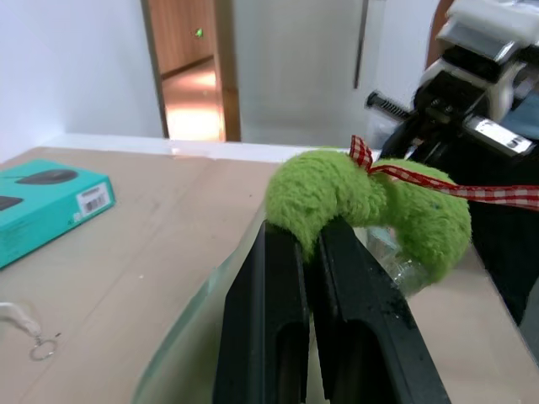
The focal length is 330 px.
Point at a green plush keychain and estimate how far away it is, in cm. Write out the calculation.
Position in the image: (370, 203)
Edge pixels: (267, 184), (459, 259)
Size in pixels = sqrt((459 - 267)^2 + (259 - 184)^2) = 206 px
Physical size ≈ 5.8 cm
Depth = focal length * physical size / size in pixels = 330 * 5.8 / 206 = 9.3 cm
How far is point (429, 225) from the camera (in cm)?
9.4
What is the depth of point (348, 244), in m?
0.072
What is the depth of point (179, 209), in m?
0.462
